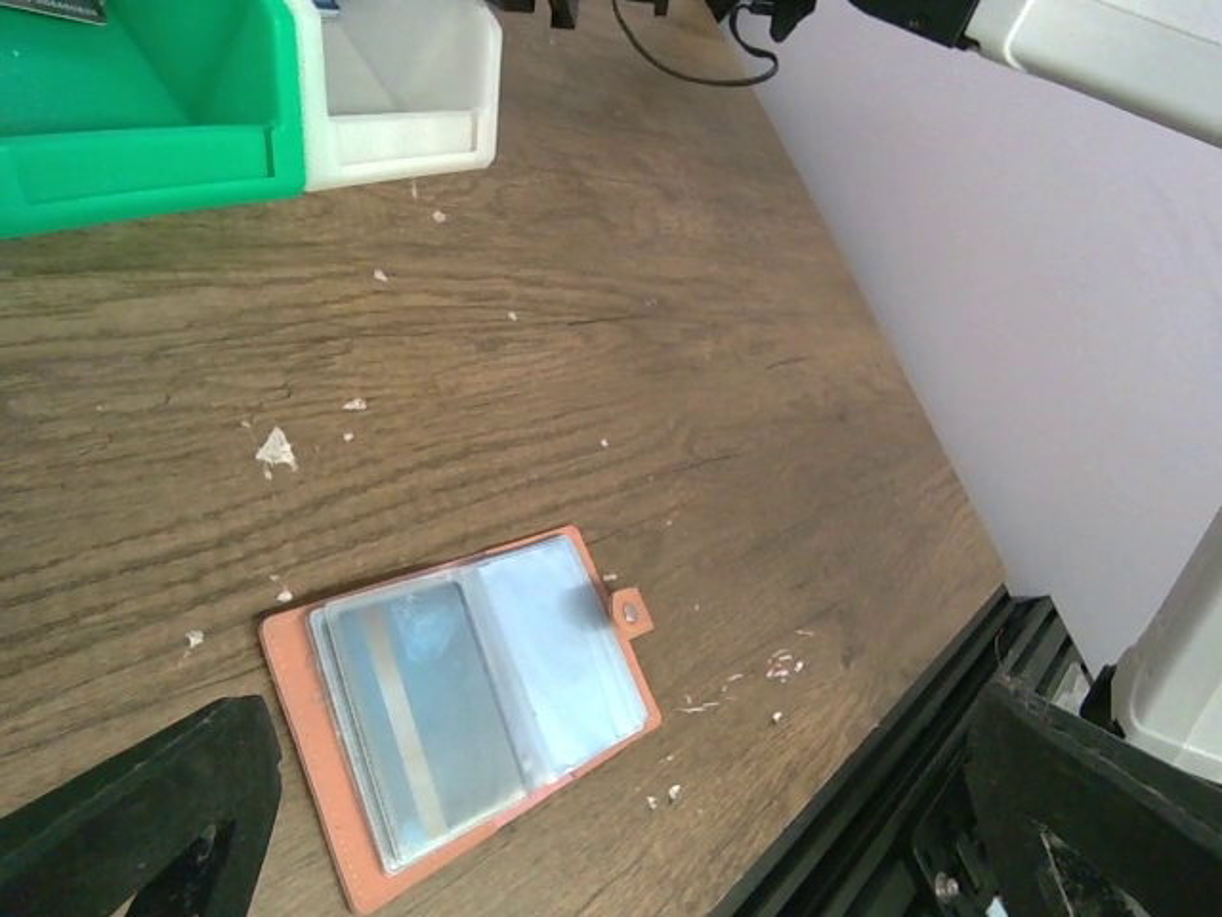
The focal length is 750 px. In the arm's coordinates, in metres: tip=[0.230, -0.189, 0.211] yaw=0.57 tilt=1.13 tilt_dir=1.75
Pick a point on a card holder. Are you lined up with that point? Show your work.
Card holder: pixel (455, 688)
Where the gripper would land if it went straight down: (215, 850)
Gap right in the picture ≈ 0.070 m
Gap up in the picture ≈ 0.060 m
Picture right, in the arm's axes = (cos(yaw), sin(yaw)) = (cos(0.57), sin(0.57)) = (0.842, 0.540)
Picture up, in the arm's axes = (-sin(yaw), cos(yaw)) = (-0.540, 0.842)
Move = gap right × picture right + gap up × picture up = 0.070 × (0.842, 0.540) + 0.060 × (-0.540, 0.842) = (0.027, 0.088) m
New position = tip + move = (0.230, -0.189) + (0.027, 0.088) = (0.257, -0.101) m
Length of the move = √(0.027² + 0.088²) = 0.092 m
Lined up (within 0.02 m)? 0.092 ≥ 0.02, so no
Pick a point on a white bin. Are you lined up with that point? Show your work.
White bin: pixel (401, 75)
Where the gripper would land if it went straight down: (215, 850)
Gap right in the picture ≈ -0.009 m (measured in the arm's xy plane; from this camera angle, the point appears right of the landing spot)
Gap up in the picture ≈ 0.372 m
Picture right, in the arm's axes = (cos(yaw), sin(yaw)) = (cos(0.57), sin(0.57)) = (0.842, 0.540)
Picture up, in the arm's axes = (-sin(yaw), cos(yaw)) = (-0.540, 0.842)
Move = gap right × picture right + gap up × picture up = -0.009 × (0.842, 0.540) + 0.372 × (-0.540, 0.842) = (-0.208, 0.308) m
New position = tip + move = (0.230, -0.189) + (-0.208, 0.308) = (0.022, 0.119) m
Length of the move = √((-0.208)² + 0.308²) = 0.372 m
Lined up (within 0.02 m)? 0.372 ≥ 0.02, so no
